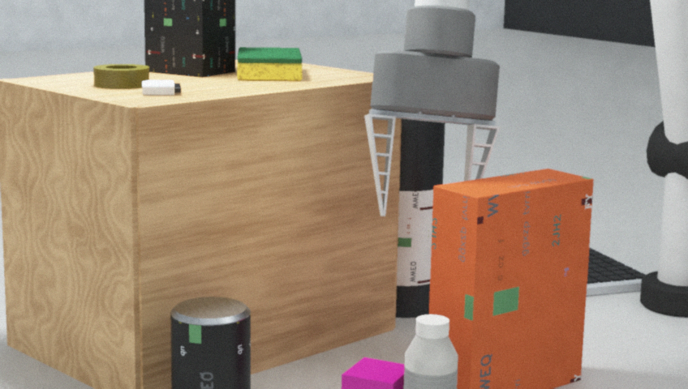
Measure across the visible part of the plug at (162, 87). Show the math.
Actual size ≈ 3.6 cm
Edge pixels: (143, 87), (180, 87)
Apparent size = 180 - 143 = 37 px
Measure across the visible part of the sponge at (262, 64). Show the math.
Actual size ≈ 6.8 cm
Edge pixels: (238, 64), (301, 64)
Apparent size = 301 - 238 = 63 px
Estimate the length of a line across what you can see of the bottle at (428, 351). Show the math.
Actual size ≈ 4.6 cm
Edge pixels: (406, 351), (456, 351)
Apparent size = 456 - 406 = 50 px
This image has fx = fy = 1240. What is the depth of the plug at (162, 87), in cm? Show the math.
Distance from the camera = focal length * actual size / apparent size = 1240 * 3.6 / 37 = 120.6 cm
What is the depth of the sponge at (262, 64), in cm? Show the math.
Distance from the camera = focal length * actual size / apparent size = 1240 * 6.8 / 63 = 133.8 cm
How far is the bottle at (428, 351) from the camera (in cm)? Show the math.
Distance from the camera = focal length * actual size / apparent size = 1240 * 4.6 / 50 = 114.1 cm
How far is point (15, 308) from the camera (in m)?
1.335
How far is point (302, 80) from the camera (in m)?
1.340
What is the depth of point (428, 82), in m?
1.222
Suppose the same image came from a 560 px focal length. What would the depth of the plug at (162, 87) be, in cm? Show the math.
Distance from the camera = focal length * actual size / apparent size = 560 * 3.6 / 37 = 54.5 cm
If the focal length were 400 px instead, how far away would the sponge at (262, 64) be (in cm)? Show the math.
Distance from the camera = focal length * actual size / apparent size = 400 * 6.8 / 63 = 43.2 cm
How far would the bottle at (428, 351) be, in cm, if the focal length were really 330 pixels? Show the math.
Distance from the camera = focal length * actual size / apparent size = 330 * 4.6 / 50 = 30.4 cm
